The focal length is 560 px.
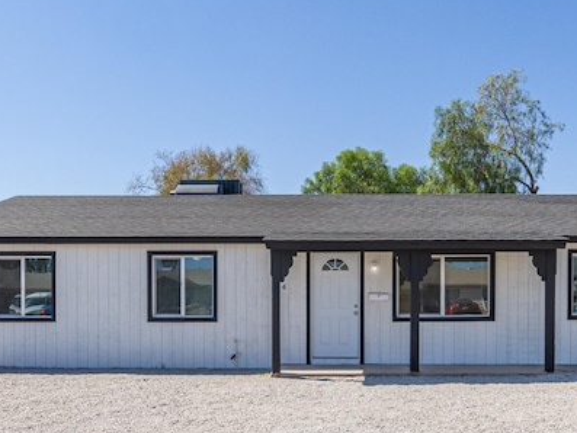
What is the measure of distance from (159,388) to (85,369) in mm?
2424

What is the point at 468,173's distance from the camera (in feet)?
96.1

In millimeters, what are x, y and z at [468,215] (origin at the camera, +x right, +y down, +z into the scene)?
(3720, -14, 11438)

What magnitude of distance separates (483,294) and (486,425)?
414 centimetres

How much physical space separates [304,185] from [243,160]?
10.3 m

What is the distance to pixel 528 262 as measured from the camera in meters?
10.1

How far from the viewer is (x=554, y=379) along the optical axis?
28.7 ft

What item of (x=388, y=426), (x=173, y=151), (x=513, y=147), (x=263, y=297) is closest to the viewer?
(x=388, y=426)

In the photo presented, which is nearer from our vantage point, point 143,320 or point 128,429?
point 128,429

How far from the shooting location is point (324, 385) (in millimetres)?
8618

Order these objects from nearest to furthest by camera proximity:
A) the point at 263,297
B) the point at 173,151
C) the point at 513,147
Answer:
the point at 263,297 → the point at 513,147 → the point at 173,151

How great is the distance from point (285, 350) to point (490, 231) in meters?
4.25

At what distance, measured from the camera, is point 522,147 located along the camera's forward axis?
2906 cm

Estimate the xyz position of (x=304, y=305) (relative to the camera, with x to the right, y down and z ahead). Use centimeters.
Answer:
(30, 163, 1033)

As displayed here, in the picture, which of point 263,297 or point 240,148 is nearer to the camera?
point 263,297

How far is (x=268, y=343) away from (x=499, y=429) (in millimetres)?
4823

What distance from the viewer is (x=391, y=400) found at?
762 cm

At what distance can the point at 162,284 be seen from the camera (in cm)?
1037

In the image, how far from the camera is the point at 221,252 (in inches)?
405

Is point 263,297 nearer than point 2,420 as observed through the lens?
No

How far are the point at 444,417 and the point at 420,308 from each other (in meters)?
3.57

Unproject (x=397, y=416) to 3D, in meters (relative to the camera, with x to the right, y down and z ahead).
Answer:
(1.32, 2.41, 6.80)

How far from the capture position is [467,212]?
1172 cm
